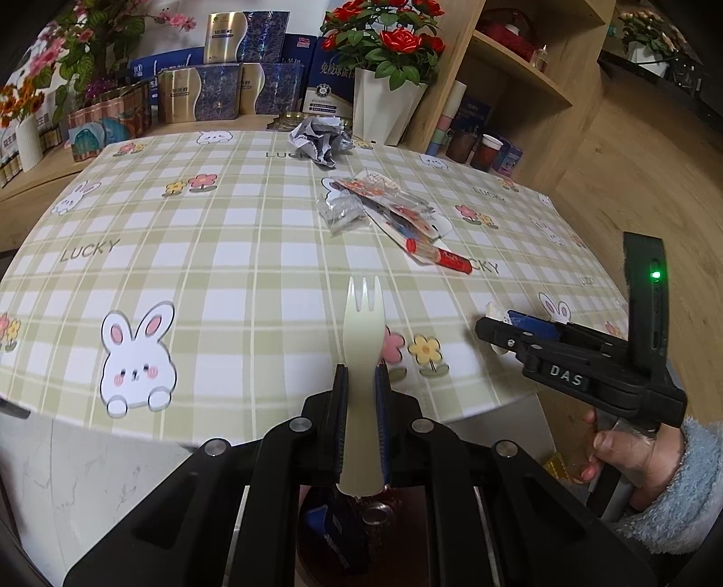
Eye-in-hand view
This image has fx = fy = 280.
- nearer the camera? the surface at (260, 363) or the surface at (391, 460)
Use a full sentence.
- Of the surface at (260, 363) and the surface at (391, 460), the shallower in depth is the surface at (391, 460).
- Estimate how far from the lens the surface at (210, 407) is. (in centimetres) Roughly is fine. Use a full sentence.
- From where the picture was taken, the surface at (210, 407) is about 16 cm away.
- Give the 3D distance separating the surface at (299, 387) and the surface at (260, 363). (in centimetres) Roughly is fine. Use a full sentence.
- In the real scene, the surface at (299, 387) and the surface at (260, 363) are separated by 3 cm, point to point.
- Which is more close to camera, the surface at (233, 76) or the surface at (299, 387)? Use a full sentence.
- In the depth comparison of the surface at (233, 76) and the surface at (299, 387), the closer one is the surface at (299, 387).
- Checking: how far is the surface at (561, 311) from my camera right now (centimetres)? Roughly is fine. Use a full sentence.
- Measured from the camera, the surface at (561, 311) is 33 cm away.
- Camera distance of the surface at (280, 219) (centimetres)? Roughly is fine. Use a full sentence.
- The surface at (280, 219) lies at roughly 29 cm from the camera.
- What's the spatial distance between the surface at (210, 407) and the surface at (280, 219) (centimetres)? Roughly is fine. Use a full sentence.
- From the surface at (210, 407) to the surface at (280, 219) it is 21 cm.
